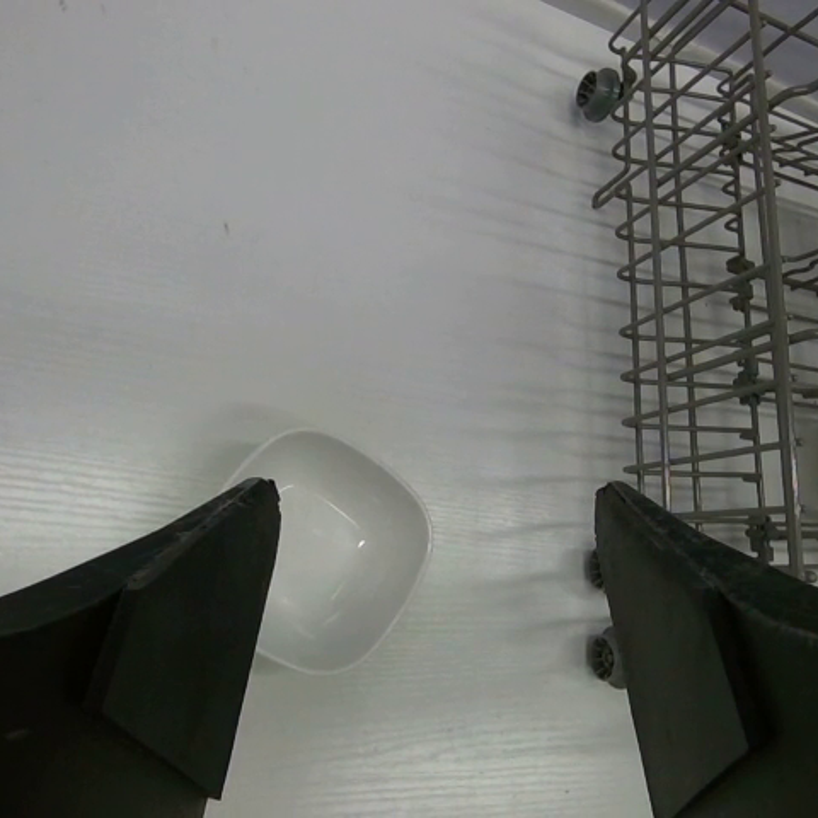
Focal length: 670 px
To get my fingers lined up with the white bowl at <355, 527>, which way and how far do I move sideways? My estimate is 0.053m left.
How far ahead, along the approach direction, is the white bowl at <355, 527> from the gripper fingers? That'd be 0.098m.
